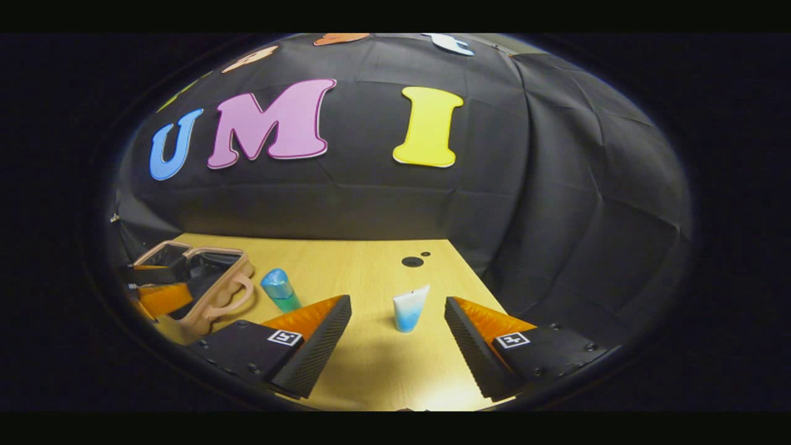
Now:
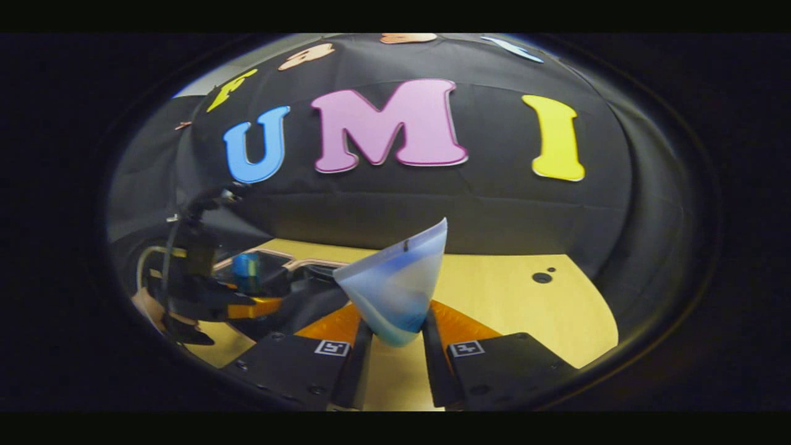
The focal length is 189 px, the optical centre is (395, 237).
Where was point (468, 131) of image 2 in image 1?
[338, 125]
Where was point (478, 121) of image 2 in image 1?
[351, 110]
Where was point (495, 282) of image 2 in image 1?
[366, 262]
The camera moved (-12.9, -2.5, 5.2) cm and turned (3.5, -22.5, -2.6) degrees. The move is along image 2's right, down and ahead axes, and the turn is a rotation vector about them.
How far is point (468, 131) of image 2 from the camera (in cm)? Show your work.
Match in image 1: (338, 125)
Lens distortion: too large to triangulate
Depth by eye ≈ 30.1 cm
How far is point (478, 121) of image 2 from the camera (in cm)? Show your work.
Match in image 1: (351, 110)
Lens distortion: too large to triangulate
Depth by eye ≈ 28.0 cm
